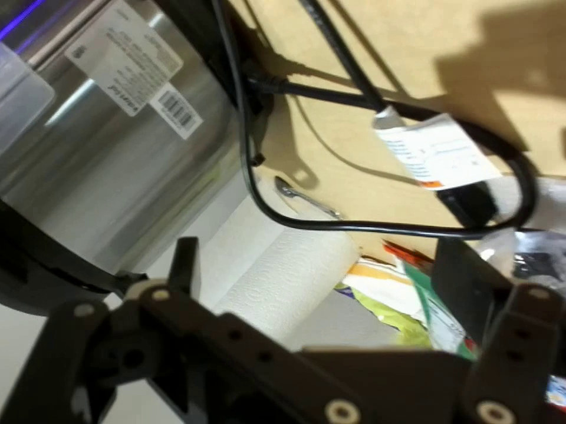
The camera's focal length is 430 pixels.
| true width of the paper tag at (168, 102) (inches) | 0.8 |
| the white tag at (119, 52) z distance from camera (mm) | 289 |
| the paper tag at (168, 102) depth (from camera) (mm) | 307 |
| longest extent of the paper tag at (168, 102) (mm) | 38 |
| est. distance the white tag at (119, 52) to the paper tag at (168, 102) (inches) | 1.8 |
